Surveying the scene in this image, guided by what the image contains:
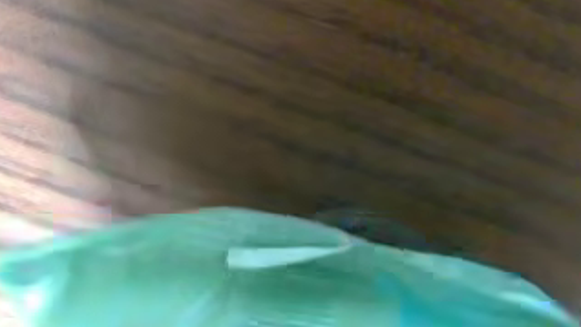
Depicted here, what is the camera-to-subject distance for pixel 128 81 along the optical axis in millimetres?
84

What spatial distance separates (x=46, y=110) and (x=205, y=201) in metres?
0.025

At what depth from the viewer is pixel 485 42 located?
0.075m

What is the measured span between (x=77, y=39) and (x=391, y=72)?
0.042 meters

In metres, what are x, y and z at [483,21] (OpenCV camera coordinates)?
(0.025, -0.018, 0.074)

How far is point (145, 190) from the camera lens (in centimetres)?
8.9

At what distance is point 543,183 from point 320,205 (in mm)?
32

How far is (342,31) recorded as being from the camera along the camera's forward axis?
0.254ft

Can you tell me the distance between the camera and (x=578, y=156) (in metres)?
0.079

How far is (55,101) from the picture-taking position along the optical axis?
8.6 centimetres

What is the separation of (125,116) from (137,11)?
14 mm

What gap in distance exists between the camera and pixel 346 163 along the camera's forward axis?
3.30 inches

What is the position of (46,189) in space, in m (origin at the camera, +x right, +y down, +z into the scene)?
(-0.036, 0.004, 0.091)

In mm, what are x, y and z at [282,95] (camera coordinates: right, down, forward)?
(-1, -9, 82)

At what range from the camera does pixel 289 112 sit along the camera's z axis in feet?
0.270

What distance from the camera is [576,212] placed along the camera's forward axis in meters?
0.083

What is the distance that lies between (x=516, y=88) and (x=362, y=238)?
3.0 centimetres
